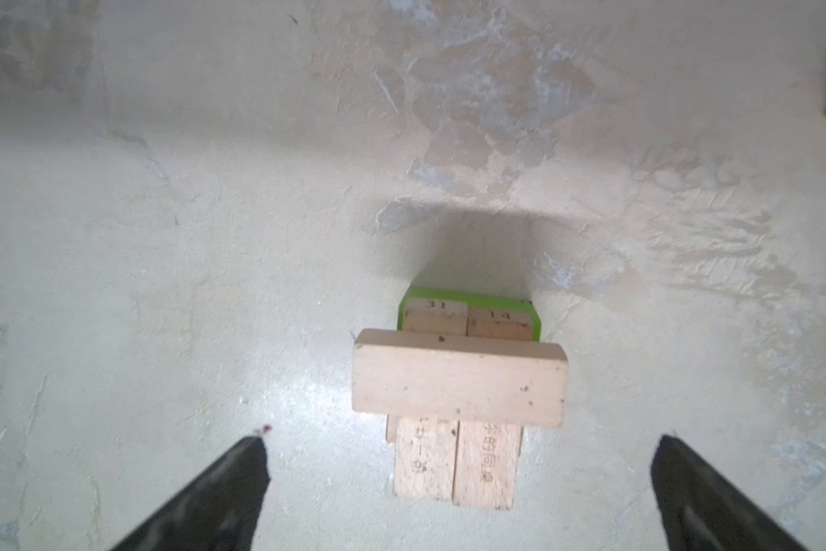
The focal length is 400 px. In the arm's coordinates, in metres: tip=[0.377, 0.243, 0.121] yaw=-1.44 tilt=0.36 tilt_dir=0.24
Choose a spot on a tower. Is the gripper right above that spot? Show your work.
Tower: pixel (459, 378)
Spot straight below the gripper: (461, 379)
Offset right in the picture ≈ -0.001 m
Offset up in the picture ≈ 0.000 m
Picture right, in the arm's axes = (cos(yaw), sin(yaw)) = (cos(-1.44), sin(-1.44)) = (0.130, -0.991)
Picture up, in the arm's axes = (-sin(yaw), cos(yaw)) = (0.991, 0.130)
Move = offset right × picture right + offset up × picture up = -0.001 × (0.130, -0.991) + 0.000 × (0.991, 0.130) = (0.000, 0.001) m
Goal = tip + move = (0.377, 0.243) + (0.000, 0.001) = (0.377, 0.244) m
Distance to move = √(0.000² + 0.001²) = 0.001 m
Lined up (within 0.02 m)? 0.001 < 0.02, so yes
